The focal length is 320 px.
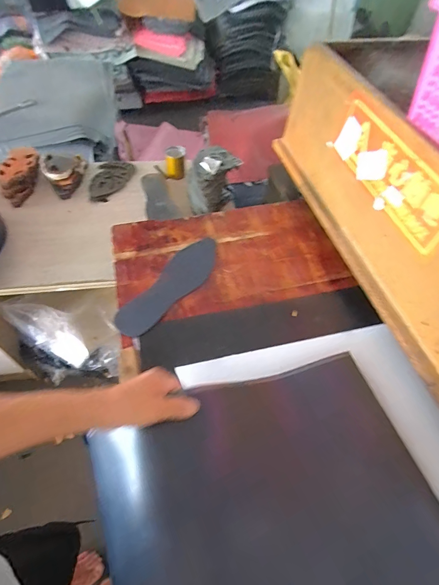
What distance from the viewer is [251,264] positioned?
0.78 meters

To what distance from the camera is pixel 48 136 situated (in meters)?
1.54

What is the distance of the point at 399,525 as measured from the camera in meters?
0.56

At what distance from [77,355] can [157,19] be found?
2167 millimetres

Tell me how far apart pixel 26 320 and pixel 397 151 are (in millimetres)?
1233

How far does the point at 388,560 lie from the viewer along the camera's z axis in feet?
1.73

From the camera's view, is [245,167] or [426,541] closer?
[426,541]

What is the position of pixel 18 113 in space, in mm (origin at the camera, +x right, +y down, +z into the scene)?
(-996, -888, 1582)

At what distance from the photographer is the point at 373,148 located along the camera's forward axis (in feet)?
2.02

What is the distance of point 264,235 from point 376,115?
13.64 inches

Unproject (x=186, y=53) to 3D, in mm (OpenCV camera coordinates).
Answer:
(-242, -1727, 2301)

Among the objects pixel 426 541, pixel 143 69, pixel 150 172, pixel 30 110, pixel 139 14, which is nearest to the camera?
pixel 426 541

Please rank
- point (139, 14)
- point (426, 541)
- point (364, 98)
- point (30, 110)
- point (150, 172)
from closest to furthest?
point (426, 541), point (364, 98), point (150, 172), point (30, 110), point (139, 14)

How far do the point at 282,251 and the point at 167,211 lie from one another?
457 millimetres

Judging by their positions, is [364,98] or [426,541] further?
[364,98]

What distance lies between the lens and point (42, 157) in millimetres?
1083

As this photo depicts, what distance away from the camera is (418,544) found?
0.53 m

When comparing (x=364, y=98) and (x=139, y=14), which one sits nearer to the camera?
(x=364, y=98)

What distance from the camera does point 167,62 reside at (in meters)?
2.32

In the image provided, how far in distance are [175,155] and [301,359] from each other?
0.84 metres

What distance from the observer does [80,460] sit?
1.30 metres

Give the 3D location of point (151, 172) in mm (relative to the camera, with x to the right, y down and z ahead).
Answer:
(-246, -432, 1148)

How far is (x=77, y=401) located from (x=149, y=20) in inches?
99.30
